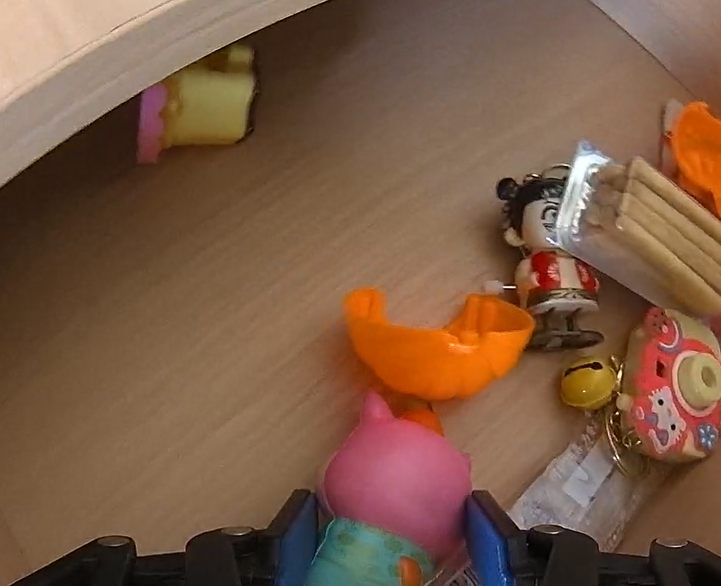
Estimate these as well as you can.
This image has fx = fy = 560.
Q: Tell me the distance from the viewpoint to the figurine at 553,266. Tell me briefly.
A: It's 0.171 meters away.
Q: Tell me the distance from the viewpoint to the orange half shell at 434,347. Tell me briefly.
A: It's 0.148 meters away.
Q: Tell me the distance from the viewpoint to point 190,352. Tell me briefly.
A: It's 0.173 meters away.
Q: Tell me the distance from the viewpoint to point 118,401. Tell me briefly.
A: It's 0.165 meters away.
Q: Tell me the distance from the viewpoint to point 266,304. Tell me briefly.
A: It's 0.180 meters away.
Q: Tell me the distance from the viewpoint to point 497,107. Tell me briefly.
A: It's 0.218 meters away.
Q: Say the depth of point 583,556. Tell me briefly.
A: About 0.082 meters.
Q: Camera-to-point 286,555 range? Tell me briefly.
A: It's 0.099 meters away.
